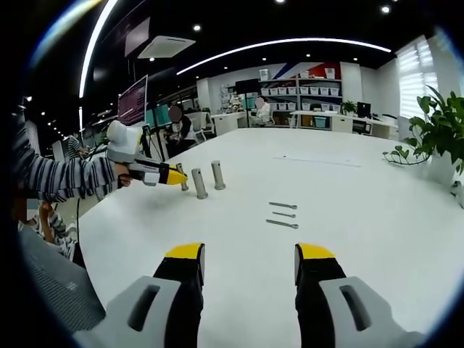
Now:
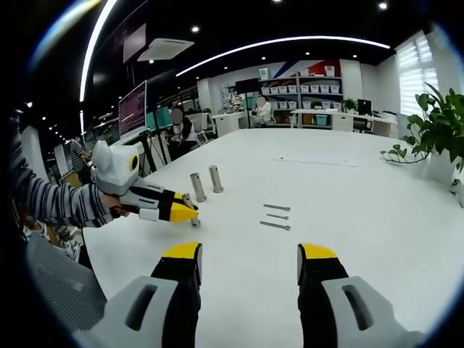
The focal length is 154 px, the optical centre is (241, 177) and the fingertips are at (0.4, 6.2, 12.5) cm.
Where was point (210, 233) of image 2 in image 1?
[212, 229]
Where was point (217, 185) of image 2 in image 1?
[219, 182]
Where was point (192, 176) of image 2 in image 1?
[193, 171]
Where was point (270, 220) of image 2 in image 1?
[276, 218]
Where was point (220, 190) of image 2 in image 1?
[222, 187]
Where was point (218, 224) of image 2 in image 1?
[220, 221]
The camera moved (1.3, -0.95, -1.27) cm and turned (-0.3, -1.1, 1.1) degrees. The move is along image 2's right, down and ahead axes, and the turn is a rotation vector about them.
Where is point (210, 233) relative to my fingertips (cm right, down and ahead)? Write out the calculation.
Match in image 1: (212, 229)
Lens distortion: small
Without the rotation = (212, 229) rotated by (0.3, 1.1, -1.1) degrees = (216, 228)
Parallax in x = 216 - 210 = 6 px, too small to triangulate
Depth ~ 24.9 cm
Right of the camera ~ -5.4 cm
Down from the camera ~ 9.7 cm
Offset = (right, down, depth) - fingertips = (-5.4, 9.7, 24.9) - (0.4, 6.2, 12.5) = (-5.8, 3.5, 12.4) cm
Between the fingers? no
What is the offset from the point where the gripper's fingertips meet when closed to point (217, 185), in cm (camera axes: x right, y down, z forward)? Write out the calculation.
Match in image 1: (219, 182)
Lens distortion: small
Without the rotation = (219, 182) rotated by (0.3, 1.1, -1.1) degrees = (222, 182)
Parallax in x = 222 - 217 = 5 px, too small to triangulate
Depth ~ 36.3 cm
Right of the camera ~ -5.9 cm
Down from the camera ~ 2.1 cm
Offset = (right, down, depth) - fingertips = (-5.9, 2.1, 36.3) - (0.4, 6.2, 12.5) = (-6.3, -4.1, 23.8) cm
Between the fingers? no
